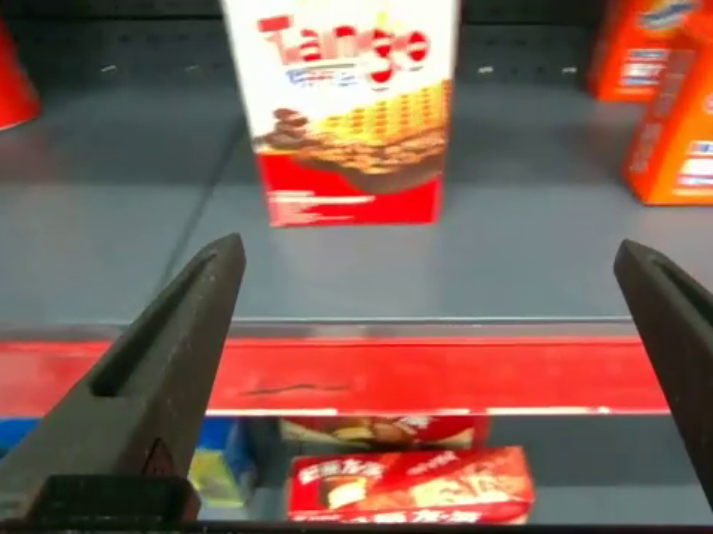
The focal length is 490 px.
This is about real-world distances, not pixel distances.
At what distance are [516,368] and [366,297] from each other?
0.272ft

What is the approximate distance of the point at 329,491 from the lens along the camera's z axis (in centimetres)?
49.8

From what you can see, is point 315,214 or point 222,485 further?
point 222,485

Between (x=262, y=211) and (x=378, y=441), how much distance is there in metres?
0.346

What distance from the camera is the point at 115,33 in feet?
1.459

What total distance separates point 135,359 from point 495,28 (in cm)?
45.6

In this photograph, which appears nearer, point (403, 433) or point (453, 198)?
point (453, 198)

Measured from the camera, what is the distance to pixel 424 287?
25.2 cm

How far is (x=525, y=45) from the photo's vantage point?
44.3cm

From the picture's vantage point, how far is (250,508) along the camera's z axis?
1.890 ft

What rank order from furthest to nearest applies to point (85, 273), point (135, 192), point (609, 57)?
point (609, 57)
point (135, 192)
point (85, 273)

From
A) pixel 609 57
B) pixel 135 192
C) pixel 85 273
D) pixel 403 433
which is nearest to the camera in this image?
pixel 85 273

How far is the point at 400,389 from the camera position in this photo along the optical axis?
24.4 cm

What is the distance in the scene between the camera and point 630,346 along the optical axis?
0.221 meters

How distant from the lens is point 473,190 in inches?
12.49

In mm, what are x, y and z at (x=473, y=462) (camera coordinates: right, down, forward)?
(124, 208, 504)

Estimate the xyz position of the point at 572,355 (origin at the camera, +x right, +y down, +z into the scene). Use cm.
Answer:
(10.5, 4.3, 22.6)

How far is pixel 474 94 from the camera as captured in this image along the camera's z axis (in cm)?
43.5

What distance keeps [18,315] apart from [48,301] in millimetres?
14

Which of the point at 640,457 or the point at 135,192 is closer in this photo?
the point at 135,192

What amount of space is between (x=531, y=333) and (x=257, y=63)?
0.187 metres

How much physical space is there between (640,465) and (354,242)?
1.752ft

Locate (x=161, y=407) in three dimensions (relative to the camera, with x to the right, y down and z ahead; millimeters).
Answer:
(-31, 23, 80)
